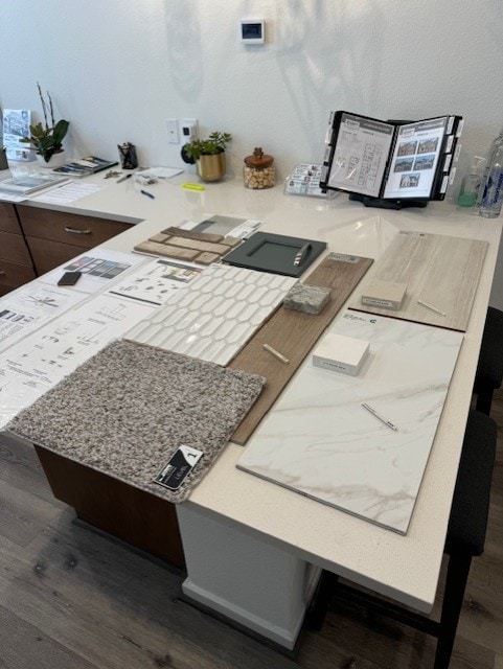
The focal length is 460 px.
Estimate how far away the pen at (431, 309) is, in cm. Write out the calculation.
Edge pixels: (417, 300), (445, 316)
Actual size parallel to the image plane ≈ 7.3 cm
Size in the image = sqrt((445 - 417)^2 + (316 - 300)^2) = 32 px
Distance from the camera = focal length * actual size / size in the image = 460 * 7.3 / 32 = 104.9 cm
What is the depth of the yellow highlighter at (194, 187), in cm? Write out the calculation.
Edge pixels: (182, 185), (204, 188)
Actual size parallel to the image plane ≈ 9.7 cm
Size in the image = sqrt((204 - 182)^2 + (188 - 185)^2) = 22 px
Distance from the camera = focal length * actual size / size in the image = 460 * 9.7 / 22 = 202.8 cm
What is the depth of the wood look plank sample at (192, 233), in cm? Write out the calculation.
Edge pixels: (163, 230), (223, 239)
Actual size parallel to the image plane ≈ 19.2 cm
Size in the image = sqrt((223 - 163)^2 + (239 - 230)^2) = 61 px
Distance from the camera = focal length * actual size / size in the image = 460 * 19.2 / 61 = 144.8 cm
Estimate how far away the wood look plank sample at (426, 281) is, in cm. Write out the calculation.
Edge pixels: (350, 301), (468, 326)
Actual size parallel to the image plane ≈ 31.1 cm
Size in the image = sqrt((468 - 350)^2 + (326 - 301)^2) = 121 px
Distance from the camera = focal length * actual size / size in the image = 460 * 31.1 / 121 = 118.2 cm
